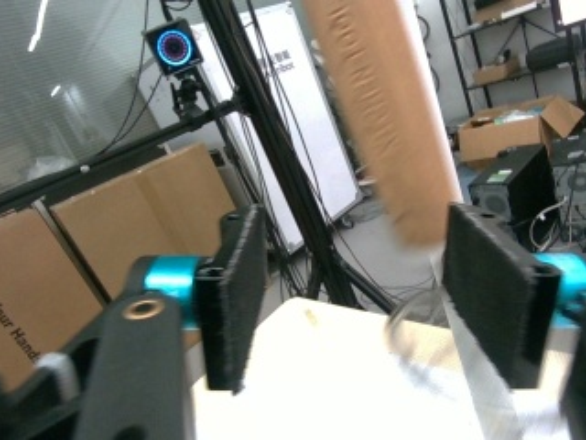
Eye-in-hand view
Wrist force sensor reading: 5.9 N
Prompt: Camera-to-blurred brown strip located at <385, 120> range? Tell me briefly.
Response: Estimated at 0.5 ft.

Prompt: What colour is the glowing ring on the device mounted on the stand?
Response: The outer ring glows blue.

Prompt: Distance from the blurred brown strip located at <385, 120> to the spot at pixel <0, 336>? Tell me briefly.
Response: Roughly 6.2 ft.

Prompt: Is the spot at pixel <231, 120> nearer the camera than the spot at pixel <237, 417>, or is it the reverse? Answer in a sentence.
Response: The spot at pixel <237, 417> is in front.

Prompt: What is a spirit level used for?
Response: It is used to check whether a surface is perfectly horizontal or vertical.

Prompt: Looking at this photo, what's the depth of the spot at pixel <378, 250>? Tell me briefly.
Response: Close to 6.9 ft.

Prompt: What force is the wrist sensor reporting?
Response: 5.9 N

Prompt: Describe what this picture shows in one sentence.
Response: A gripper's two dark fingers reach over a pale table in a cluttered room, with a blurred brown object hanging in front, a black stand holding a camera-like device, and cardboard boxes around.

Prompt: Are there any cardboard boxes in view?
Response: Yes, there are.

